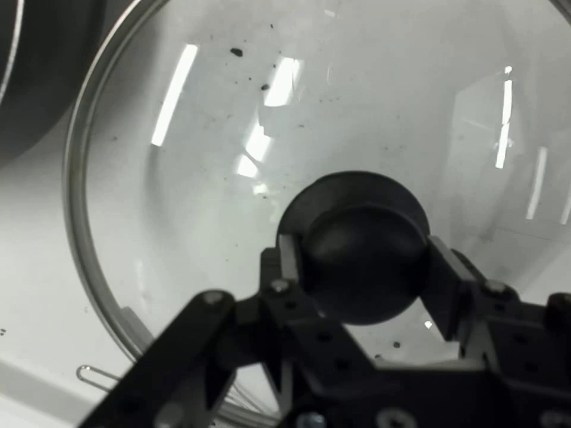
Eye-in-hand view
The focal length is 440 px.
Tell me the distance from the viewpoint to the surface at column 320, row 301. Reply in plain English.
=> Roughly 0.159 meters.
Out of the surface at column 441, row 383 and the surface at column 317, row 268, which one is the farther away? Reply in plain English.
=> Probably the surface at column 317, row 268.
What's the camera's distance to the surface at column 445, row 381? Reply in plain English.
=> I'd estimate 0.094 meters.
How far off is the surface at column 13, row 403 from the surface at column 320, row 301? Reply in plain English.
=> Approximately 0.295 meters.
